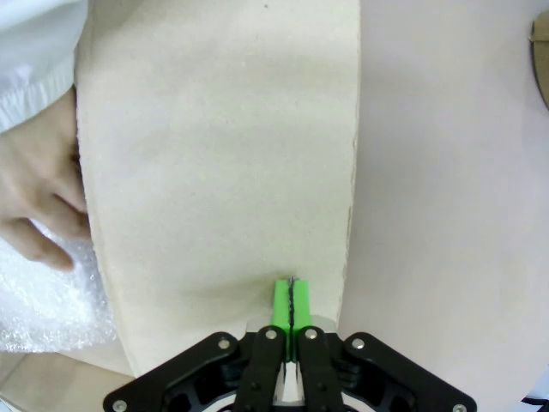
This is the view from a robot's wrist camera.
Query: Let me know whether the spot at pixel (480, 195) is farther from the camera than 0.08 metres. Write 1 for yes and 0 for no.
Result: 1
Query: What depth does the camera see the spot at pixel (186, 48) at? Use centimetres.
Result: 12.2 centimetres or so.
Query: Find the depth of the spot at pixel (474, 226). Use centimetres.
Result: About 19.0 centimetres.
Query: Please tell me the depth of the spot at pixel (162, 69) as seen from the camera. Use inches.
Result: Approximately 4.9 inches.
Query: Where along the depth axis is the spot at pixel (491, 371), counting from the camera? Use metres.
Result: The camera is 0.223 metres from the spot at pixel (491, 371).
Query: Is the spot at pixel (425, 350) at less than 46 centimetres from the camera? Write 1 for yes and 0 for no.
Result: 1
